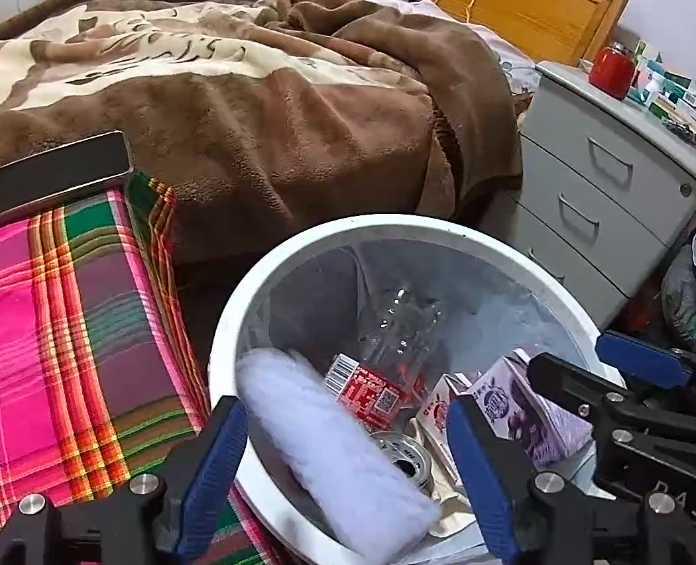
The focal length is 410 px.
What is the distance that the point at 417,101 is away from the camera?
64.4 cm

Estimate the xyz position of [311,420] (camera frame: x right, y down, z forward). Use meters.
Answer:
(-0.016, 0.060, 0.171)

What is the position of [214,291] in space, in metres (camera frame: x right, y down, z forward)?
(-0.190, 0.012, 0.560)

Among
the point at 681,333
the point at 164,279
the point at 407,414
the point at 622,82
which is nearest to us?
the point at 407,414

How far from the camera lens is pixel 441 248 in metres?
0.287

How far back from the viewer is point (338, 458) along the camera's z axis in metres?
0.157

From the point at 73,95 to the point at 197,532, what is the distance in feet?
1.986

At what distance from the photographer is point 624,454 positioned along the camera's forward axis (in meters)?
0.090

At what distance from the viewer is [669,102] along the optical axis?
0.582 metres

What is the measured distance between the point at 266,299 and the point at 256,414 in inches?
2.84

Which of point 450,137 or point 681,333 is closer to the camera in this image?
point 681,333

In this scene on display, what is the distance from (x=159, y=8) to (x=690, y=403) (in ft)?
4.841

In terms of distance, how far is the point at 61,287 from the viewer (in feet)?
0.651

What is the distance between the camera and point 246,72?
54.4 centimetres

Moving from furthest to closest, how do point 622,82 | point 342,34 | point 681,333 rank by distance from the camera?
point 342,34
point 622,82
point 681,333

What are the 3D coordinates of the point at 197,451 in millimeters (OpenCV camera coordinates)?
(-36, 39, 85)

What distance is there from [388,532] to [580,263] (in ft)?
2.476

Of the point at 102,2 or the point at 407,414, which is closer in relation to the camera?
the point at 407,414

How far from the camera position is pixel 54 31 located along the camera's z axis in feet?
2.563

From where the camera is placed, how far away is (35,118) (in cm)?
37.0

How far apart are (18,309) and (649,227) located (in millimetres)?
837

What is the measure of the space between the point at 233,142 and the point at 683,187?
70.7 cm
